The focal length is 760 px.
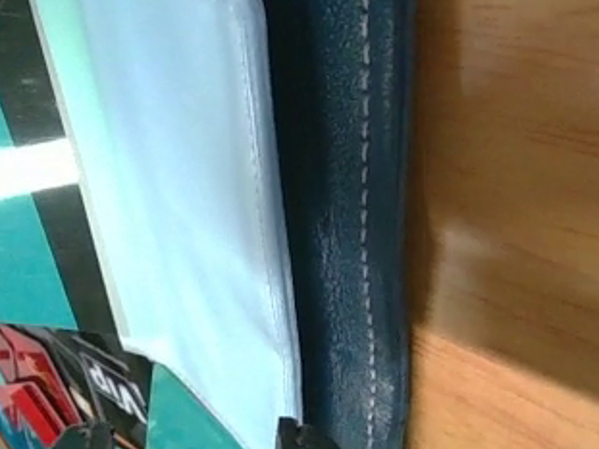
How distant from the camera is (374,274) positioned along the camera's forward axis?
98 mm

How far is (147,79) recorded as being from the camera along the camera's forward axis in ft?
0.34

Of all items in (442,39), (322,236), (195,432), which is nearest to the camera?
(442,39)

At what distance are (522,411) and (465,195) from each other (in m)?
0.03

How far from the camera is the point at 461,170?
0.09 meters

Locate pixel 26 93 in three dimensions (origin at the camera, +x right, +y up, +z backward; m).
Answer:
(-0.046, 0.022, -0.122)

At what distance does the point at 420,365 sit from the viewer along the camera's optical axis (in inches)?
4.27

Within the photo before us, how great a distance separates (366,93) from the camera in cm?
8.3

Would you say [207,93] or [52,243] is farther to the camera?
[52,243]

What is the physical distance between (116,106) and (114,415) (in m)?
0.13

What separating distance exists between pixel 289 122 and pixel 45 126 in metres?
0.05

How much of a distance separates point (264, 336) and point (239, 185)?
2.7 centimetres

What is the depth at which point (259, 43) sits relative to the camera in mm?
84

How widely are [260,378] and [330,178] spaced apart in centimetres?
4.2

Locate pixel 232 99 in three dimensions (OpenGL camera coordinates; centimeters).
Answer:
(-0.8, 1.5, -9.1)

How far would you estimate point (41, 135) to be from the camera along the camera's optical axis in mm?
128

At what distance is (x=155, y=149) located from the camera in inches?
4.47

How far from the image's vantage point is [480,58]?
0.249 ft

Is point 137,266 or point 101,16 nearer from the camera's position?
point 101,16

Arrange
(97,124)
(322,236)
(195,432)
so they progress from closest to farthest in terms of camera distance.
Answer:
(322,236) → (97,124) → (195,432)

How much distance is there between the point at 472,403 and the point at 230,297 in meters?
0.04

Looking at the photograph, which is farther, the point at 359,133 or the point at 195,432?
the point at 195,432

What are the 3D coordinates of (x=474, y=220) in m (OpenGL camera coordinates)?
(0.019, 0.001, -0.088)
